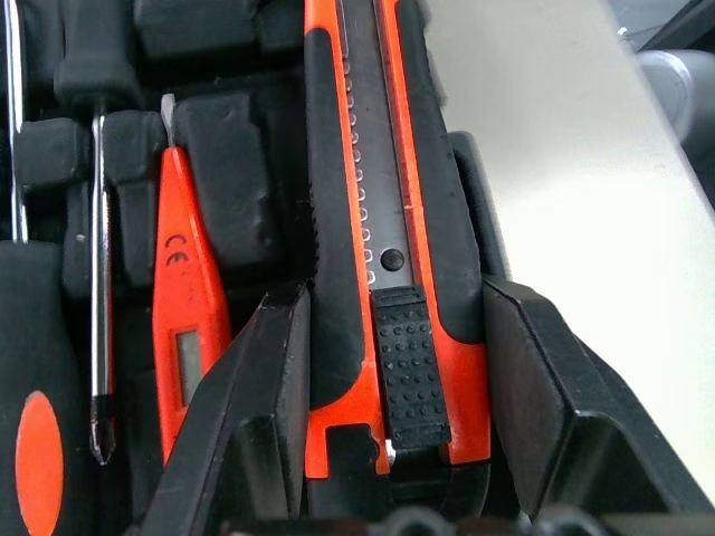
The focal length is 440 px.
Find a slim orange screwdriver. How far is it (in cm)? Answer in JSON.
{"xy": [190, 317], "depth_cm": 10.0}
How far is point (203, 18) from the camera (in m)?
0.130
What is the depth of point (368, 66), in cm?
11.4
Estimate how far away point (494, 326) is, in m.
0.089
